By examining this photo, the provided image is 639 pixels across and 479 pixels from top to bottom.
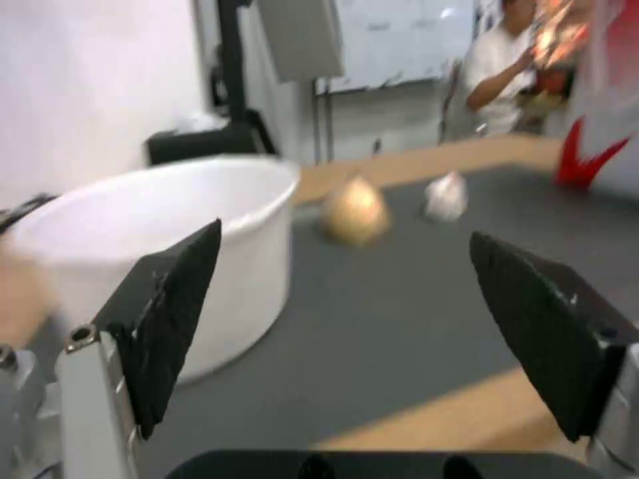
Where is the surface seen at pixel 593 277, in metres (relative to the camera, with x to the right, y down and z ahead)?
(0.292, 0.031, 0.339)

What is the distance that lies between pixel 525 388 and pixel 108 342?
0.857ft

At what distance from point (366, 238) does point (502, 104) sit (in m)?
1.80

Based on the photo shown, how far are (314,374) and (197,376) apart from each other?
0.291 ft

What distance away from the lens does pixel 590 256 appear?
0.38m

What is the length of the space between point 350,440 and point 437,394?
0.07 metres

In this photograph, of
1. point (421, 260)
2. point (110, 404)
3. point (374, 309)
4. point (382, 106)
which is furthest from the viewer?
point (382, 106)

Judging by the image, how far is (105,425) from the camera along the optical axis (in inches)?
2.35

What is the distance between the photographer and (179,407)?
23.0 centimetres

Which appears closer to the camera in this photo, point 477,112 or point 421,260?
point 421,260

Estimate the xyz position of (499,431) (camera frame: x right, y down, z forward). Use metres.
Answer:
(0.118, 0.094, 0.208)

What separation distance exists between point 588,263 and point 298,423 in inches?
14.18

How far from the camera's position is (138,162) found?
0.72 m

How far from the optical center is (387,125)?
323.6 cm

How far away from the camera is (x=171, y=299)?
9.2 centimetres

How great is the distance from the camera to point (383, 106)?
124.87 inches

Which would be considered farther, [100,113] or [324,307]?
[100,113]

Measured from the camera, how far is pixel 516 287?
9.7 centimetres

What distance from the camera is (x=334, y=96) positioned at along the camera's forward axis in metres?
3.02

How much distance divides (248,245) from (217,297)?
0.03 m

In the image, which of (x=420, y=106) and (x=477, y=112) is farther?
(x=420, y=106)

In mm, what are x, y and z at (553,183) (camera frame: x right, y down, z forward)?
(444, -79, 605)

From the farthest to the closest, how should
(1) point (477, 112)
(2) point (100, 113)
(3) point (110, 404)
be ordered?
1. (1) point (477, 112)
2. (2) point (100, 113)
3. (3) point (110, 404)
